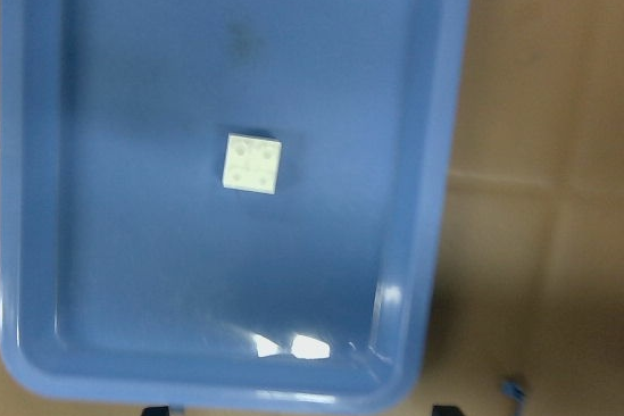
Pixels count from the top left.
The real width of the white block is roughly 3 cm.
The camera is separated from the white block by 35 cm.
